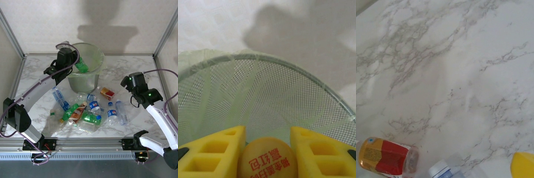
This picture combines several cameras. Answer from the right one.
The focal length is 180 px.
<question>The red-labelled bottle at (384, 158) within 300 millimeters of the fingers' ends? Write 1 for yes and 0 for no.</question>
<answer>1</answer>
